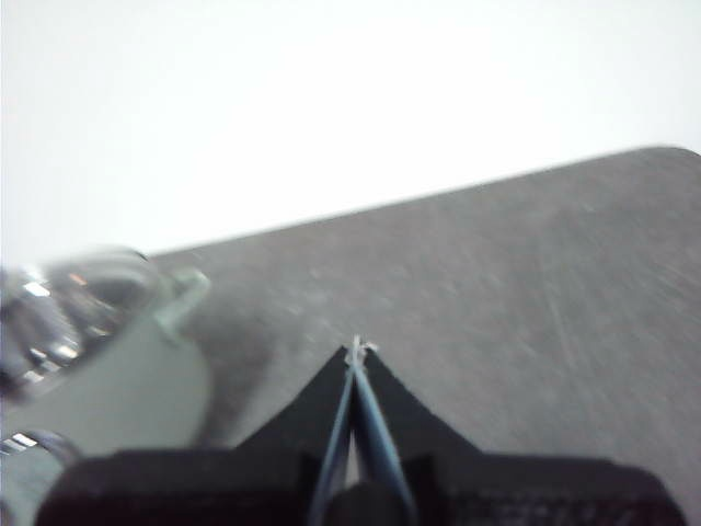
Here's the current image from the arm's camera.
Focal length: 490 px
nearest to cam (pixel (x=24, y=130)|pixel (x=158, y=317)): pixel (x=158, y=317)
pixel (x=513, y=122) depth estimate (millimeters): 719
distance from camera to pixel (x=503, y=160) (millimeters): 748
viewer distance to pixel (x=378, y=450) (millimeters): 90
pixel (x=278, y=362) observed depth (millimeters): 488
lens-to-pixel (x=329, y=88) distance (millimeters): 701
